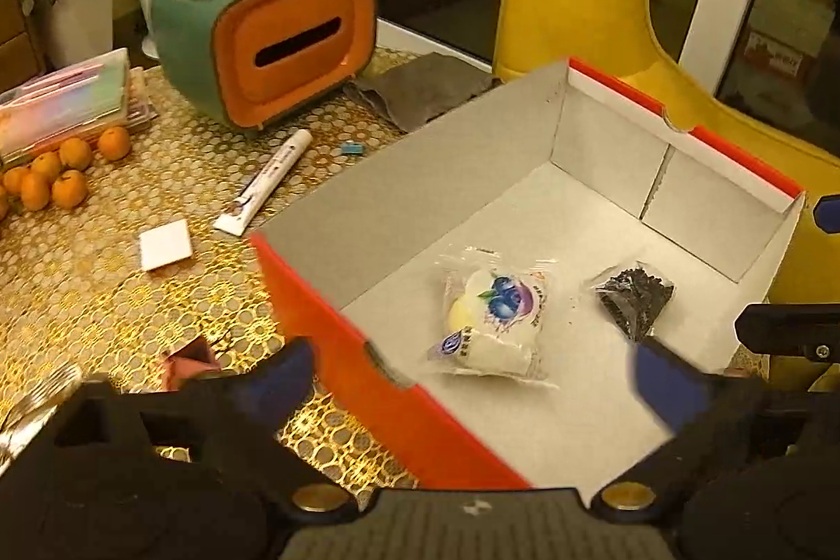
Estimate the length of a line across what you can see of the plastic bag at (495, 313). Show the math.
Real size ≈ 5.6 cm
Endpoints: (444, 308), (541, 319)
Size in pixels = sqrt((541 - 444)^2 + (319 - 308)^2) = 98 px
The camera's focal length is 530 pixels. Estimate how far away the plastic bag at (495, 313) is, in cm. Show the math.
Distance from the camera = focal length * real size / size in pixels = 530 * 5.6 / 98 = 30.3 cm
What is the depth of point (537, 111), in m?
0.400
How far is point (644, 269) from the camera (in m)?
0.382
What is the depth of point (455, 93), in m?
0.517
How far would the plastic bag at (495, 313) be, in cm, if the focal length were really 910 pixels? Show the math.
Distance from the camera = focal length * real size / size in pixels = 910 * 5.6 / 98 = 52.0 cm
